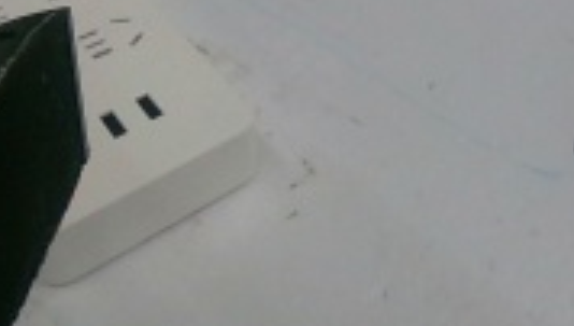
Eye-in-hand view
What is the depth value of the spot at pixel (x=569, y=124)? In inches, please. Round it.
about 11 inches
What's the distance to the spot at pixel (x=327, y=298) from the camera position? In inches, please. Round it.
about 9 inches
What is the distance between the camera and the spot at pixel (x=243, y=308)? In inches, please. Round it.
about 9 inches
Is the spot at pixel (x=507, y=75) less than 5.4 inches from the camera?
no
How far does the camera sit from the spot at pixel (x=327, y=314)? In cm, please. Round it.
about 23 centimeters
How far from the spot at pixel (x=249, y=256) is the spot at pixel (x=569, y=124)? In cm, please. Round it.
about 14 centimeters
